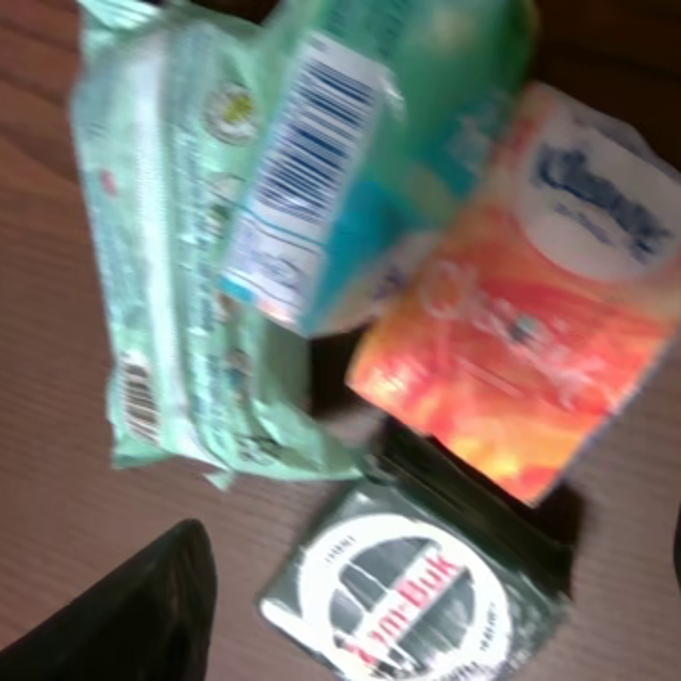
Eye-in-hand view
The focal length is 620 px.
aim check on the orange Kleenex pack, tolerance 5 centimetres
Write 1 for yes and 0 for no.
Answer:
1
According to the camera on the gripper, do we move up or down to point at the barcoded teal packet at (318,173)?
Answer:
up
Relative to the hand, does the barcoded teal packet fall on the left or right?
Answer:
left
How far forward along the approach axis does the barcoded teal packet sit relative to the gripper's fingertips?
Answer:
3.3 centimetres
How far is it, along the gripper's heading, from the fingertips to the orange Kleenex pack?
Answer:
4.1 centimetres
